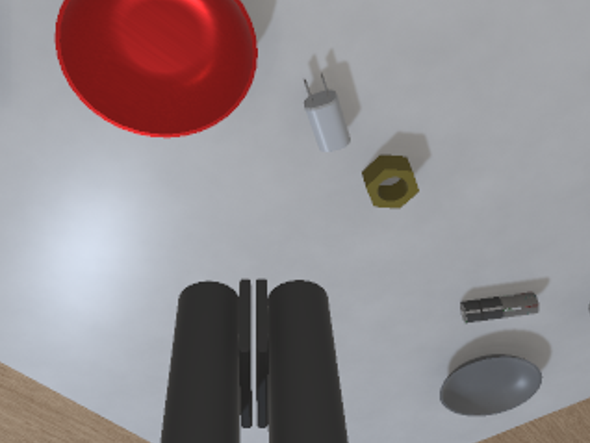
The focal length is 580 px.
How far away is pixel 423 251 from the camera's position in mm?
550

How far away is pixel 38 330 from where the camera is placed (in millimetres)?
582

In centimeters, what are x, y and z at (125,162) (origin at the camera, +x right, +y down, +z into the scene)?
(-13.5, -4.8, 45.6)

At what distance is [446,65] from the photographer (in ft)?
1.389

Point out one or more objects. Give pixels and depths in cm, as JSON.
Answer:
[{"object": "nut", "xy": [394, 189], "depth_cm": 48.8}, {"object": "charger", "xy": [327, 119], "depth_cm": 42.0}, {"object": "bowl", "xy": [156, 45], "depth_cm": 38.9}]

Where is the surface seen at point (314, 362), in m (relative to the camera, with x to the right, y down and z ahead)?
(0.003, 0.022, 0.094)

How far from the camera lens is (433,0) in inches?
15.33

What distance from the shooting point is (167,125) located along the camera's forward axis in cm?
41.1

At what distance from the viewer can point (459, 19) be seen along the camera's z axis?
1.312 ft

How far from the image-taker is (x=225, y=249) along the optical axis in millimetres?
528

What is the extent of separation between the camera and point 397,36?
1.327 feet
